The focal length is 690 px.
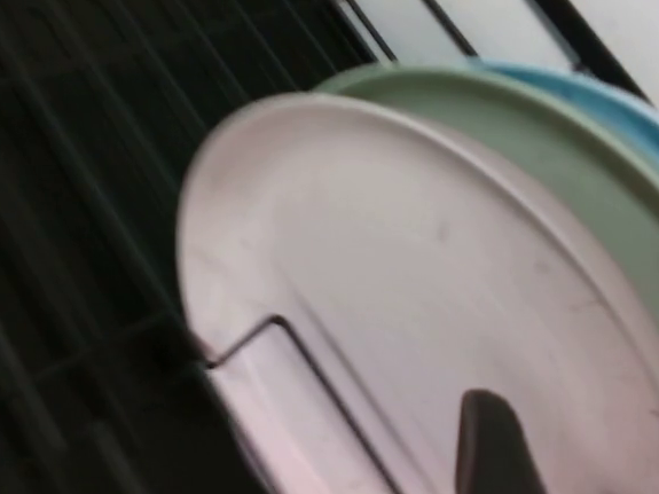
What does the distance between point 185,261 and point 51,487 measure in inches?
3.82

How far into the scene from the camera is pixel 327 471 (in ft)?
0.873

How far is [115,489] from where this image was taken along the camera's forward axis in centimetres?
26.7

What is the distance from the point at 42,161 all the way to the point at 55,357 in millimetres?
92

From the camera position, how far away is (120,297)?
302 mm

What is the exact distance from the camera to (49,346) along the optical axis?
0.282m

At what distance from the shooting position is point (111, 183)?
0.325 m

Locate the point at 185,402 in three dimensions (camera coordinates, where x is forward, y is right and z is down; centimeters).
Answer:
(29.0, -6.0, 6.5)

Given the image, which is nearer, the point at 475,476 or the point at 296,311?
the point at 475,476

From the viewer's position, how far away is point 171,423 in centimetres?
28.5

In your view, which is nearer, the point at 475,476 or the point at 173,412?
the point at 475,476

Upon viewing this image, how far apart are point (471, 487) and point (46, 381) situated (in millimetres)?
232

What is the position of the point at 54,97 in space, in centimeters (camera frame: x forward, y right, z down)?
(33.2, -13.2, -7.1)

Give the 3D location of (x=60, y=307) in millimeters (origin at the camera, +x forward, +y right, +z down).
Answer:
(290, -113, 25)

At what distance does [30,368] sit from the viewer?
0.904 ft

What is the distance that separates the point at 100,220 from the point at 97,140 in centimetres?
4.5

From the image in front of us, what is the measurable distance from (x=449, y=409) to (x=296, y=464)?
0.242 ft

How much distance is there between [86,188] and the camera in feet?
1.032

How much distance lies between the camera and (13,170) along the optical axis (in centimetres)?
30.7

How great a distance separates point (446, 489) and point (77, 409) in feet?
0.476

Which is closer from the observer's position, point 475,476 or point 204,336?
point 475,476
